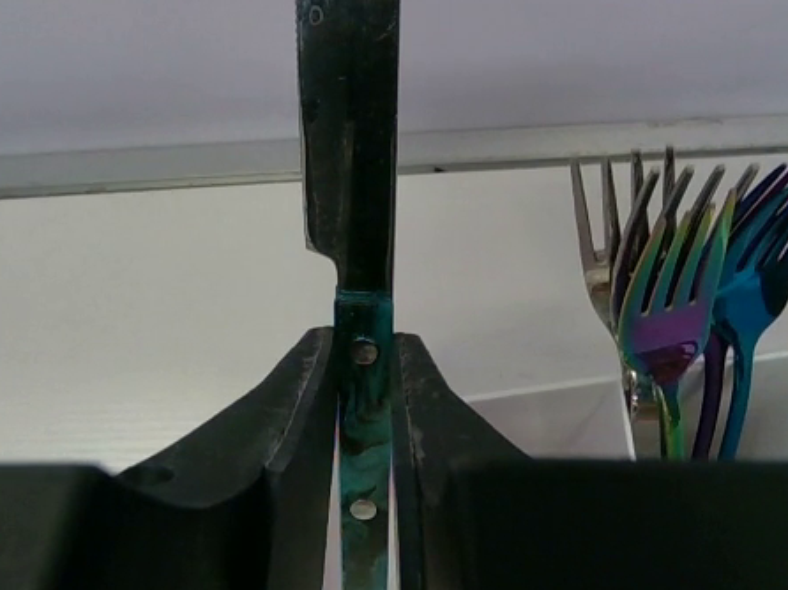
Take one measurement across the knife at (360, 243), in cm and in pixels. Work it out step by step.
True span ~ 1.7 cm
Edge pixels: (308, 242), (393, 244)
Span in pixels = sqrt((393 - 308)**2 + (244 - 242)**2) = 85 px
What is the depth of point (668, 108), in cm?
37.2
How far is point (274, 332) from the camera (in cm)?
32.5
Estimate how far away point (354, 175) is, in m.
0.129
